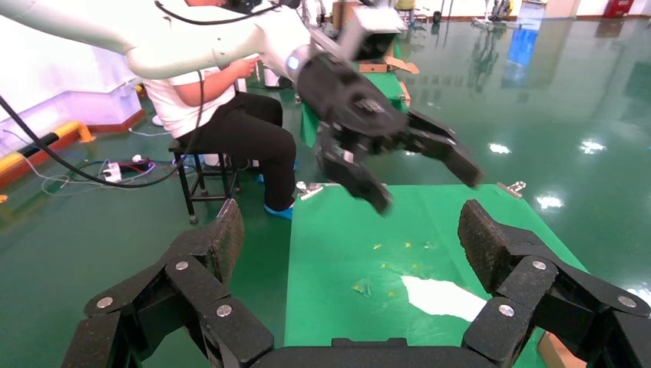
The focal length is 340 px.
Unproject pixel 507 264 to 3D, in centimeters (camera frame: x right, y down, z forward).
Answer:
(5.8, 2.5, 10.7)

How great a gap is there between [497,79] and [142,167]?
3430 millimetres

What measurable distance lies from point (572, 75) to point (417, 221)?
384.8 cm

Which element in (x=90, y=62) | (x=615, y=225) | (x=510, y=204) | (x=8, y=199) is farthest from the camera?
(x=90, y=62)

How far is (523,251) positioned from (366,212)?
2.299ft

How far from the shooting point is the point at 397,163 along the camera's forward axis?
2.282 m

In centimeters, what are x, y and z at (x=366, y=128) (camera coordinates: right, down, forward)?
(3.6, -5.5, 31.1)

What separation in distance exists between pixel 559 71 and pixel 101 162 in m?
4.421

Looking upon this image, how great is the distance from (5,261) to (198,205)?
0.899 m

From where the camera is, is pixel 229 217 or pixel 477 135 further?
pixel 477 135

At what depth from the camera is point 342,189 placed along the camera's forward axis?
88.8 cm

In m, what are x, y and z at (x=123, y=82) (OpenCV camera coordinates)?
(-1.598, -0.828, 2.605)

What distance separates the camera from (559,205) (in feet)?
6.002

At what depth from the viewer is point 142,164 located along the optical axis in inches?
88.23

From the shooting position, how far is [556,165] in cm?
217.1

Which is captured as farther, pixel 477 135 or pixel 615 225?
pixel 477 135

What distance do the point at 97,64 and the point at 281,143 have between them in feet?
6.350

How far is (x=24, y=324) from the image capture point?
131.3cm

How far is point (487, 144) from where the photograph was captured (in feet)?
7.836

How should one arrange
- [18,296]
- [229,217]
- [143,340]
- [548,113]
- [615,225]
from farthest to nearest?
[548,113] > [615,225] > [18,296] > [229,217] > [143,340]

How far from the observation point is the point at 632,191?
1.923 meters

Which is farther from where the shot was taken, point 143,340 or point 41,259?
point 41,259

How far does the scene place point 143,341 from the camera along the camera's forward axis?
9.1 cm
